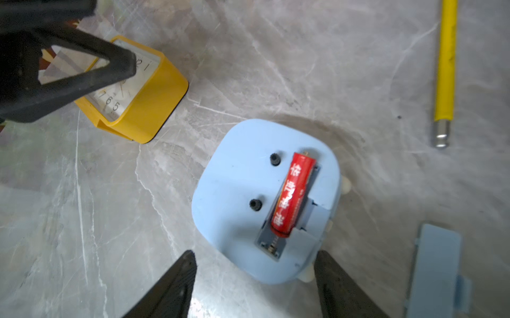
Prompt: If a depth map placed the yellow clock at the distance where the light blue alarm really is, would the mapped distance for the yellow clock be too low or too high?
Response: Too low.

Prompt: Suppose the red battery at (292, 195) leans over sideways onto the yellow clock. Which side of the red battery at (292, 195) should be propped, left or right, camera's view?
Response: Left.

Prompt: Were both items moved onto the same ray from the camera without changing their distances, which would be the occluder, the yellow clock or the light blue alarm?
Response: The light blue alarm.

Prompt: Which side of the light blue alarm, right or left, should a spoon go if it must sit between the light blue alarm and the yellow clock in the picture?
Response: Left.

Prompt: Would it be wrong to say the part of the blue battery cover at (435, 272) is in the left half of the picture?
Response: Yes.

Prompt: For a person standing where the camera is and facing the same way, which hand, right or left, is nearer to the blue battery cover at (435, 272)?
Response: Right.

